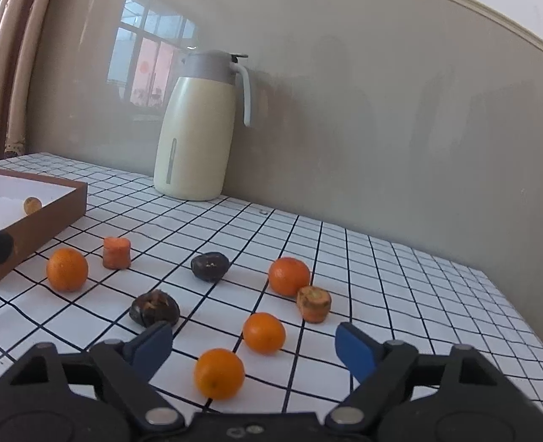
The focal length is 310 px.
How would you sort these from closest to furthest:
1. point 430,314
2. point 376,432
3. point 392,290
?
point 376,432 < point 430,314 < point 392,290

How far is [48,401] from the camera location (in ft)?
0.15

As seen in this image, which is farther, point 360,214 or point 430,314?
point 360,214

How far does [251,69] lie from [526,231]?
68.4 centimetres

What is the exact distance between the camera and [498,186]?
528mm

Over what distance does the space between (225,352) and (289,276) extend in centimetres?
13.6

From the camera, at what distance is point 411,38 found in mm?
497

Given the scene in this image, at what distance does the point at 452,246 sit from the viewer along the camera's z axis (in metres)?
0.58

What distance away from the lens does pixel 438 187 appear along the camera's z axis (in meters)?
0.56

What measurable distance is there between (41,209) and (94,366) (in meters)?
0.28

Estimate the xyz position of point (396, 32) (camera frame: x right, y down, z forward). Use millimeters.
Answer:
(245, -373, 500)

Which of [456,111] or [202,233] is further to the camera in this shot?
[456,111]

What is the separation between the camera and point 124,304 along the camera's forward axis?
0.24 metres

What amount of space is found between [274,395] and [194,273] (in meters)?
0.15

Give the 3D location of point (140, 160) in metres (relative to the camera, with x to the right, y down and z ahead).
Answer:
(-0.294, -0.142, 0.661)

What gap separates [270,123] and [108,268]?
422mm

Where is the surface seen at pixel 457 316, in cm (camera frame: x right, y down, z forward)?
(24.8, 11.9, 34.9)

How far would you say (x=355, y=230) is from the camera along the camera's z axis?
610mm

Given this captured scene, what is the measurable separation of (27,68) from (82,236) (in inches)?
26.73

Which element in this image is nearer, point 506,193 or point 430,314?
point 430,314

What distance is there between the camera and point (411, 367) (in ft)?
0.25

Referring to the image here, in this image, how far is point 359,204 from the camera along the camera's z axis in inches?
23.52

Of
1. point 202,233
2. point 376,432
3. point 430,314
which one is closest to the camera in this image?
point 376,432
